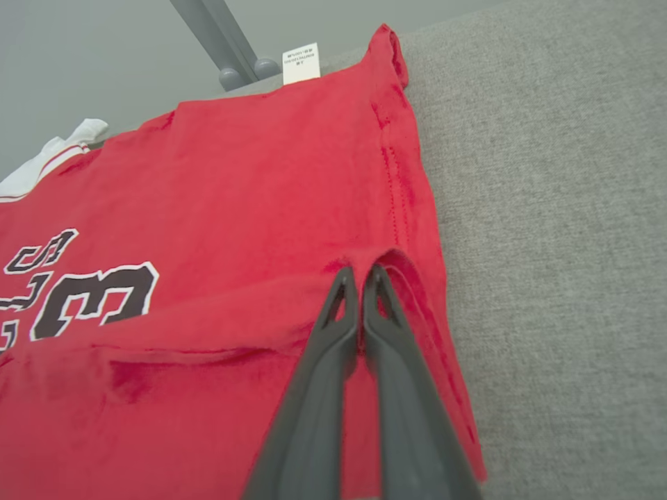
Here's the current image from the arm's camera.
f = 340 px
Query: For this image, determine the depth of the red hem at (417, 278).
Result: 4.7 inches
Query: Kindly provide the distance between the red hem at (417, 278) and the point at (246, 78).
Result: 23.0 inches
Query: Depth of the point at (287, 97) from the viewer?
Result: 8.9 inches
